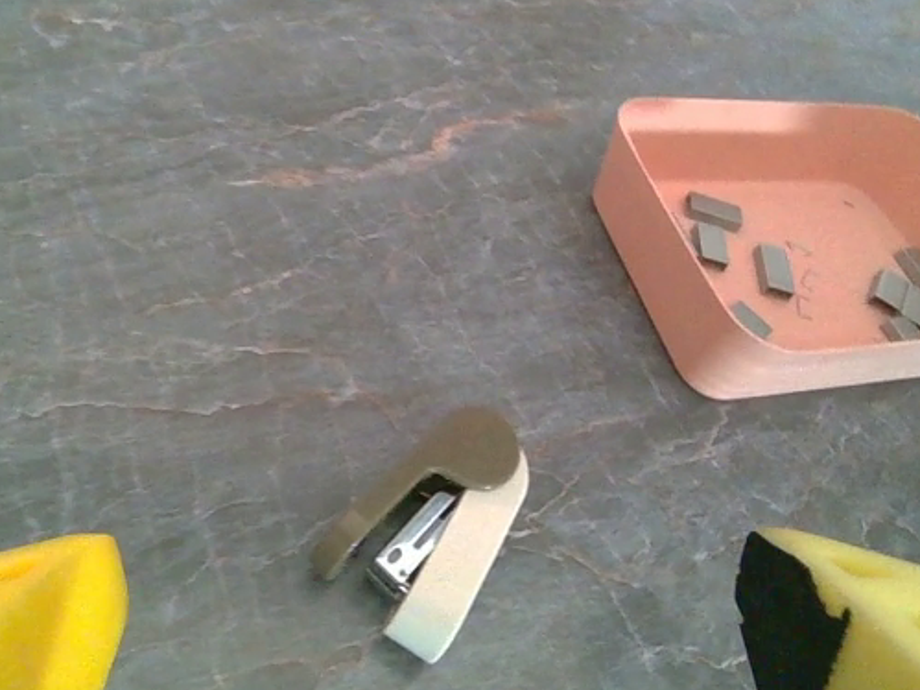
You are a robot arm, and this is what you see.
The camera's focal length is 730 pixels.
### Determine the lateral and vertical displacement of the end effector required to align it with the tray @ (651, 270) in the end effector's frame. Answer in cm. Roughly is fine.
Move 9 cm right and 4 cm down.

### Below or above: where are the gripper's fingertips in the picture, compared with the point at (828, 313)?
The gripper's fingertips appear below the point at (828, 313) in the picture.

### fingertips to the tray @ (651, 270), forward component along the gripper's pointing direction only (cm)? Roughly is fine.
Approx. 19 cm.

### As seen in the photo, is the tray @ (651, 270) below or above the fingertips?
The tray @ (651, 270) appears above the fingertips in the photo.

